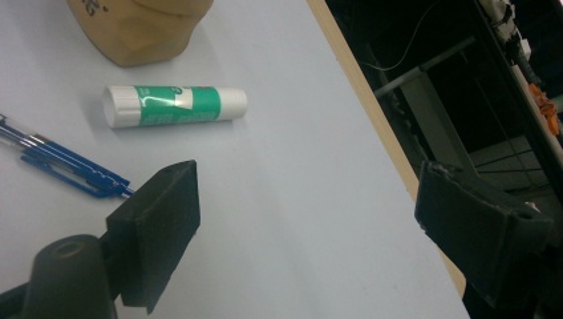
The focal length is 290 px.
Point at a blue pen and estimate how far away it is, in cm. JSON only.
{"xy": [59, 162], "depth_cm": 14.8}
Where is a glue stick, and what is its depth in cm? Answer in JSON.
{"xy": [140, 105], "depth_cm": 17.1}
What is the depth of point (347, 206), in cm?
29.6
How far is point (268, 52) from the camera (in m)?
0.305
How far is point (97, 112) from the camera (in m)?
0.177
